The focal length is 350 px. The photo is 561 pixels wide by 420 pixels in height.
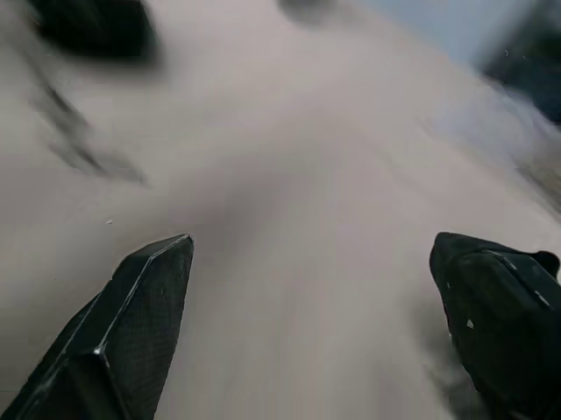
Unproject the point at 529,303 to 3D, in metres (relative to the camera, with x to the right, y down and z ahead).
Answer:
(0.046, 0.017, 0.062)

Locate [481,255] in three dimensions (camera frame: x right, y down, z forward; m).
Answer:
(0.045, 0.010, 0.076)

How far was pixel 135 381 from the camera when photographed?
2.48 inches

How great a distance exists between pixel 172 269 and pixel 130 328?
0.073 ft

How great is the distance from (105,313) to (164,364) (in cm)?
2.2

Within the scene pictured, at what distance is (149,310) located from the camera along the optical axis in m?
0.070

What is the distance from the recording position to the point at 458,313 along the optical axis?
0.266ft

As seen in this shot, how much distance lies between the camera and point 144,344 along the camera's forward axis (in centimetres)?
6.7

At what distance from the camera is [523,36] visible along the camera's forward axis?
875 mm

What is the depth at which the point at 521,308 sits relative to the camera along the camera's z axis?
0.203 feet

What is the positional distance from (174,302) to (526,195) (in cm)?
43.9

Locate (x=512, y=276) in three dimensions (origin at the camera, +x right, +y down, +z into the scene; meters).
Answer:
(0.047, 0.013, 0.069)

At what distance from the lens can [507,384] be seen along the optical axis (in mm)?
65

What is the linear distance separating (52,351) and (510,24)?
1.145 m

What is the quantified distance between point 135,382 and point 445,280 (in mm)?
74

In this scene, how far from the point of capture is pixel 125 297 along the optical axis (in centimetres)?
6.3

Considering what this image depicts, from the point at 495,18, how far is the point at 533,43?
11.5cm

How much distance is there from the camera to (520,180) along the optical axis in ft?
1.333
